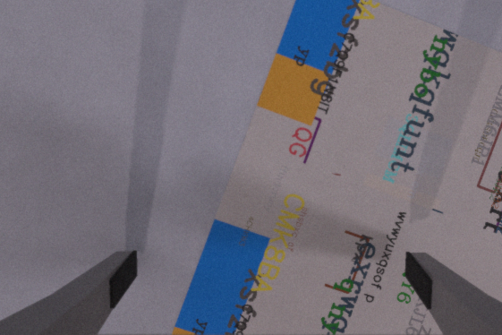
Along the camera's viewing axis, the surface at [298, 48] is 5.6 inches out.
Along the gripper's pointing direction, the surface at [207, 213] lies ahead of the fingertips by 0.2 inches.
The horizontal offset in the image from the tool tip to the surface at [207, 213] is 0.9 inches left.
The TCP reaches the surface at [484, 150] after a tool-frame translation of 3.2 inches right, 1.5 inches up and 0.5 inches forward.
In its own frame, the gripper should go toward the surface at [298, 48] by 0.4 inches right and 3.1 inches up.
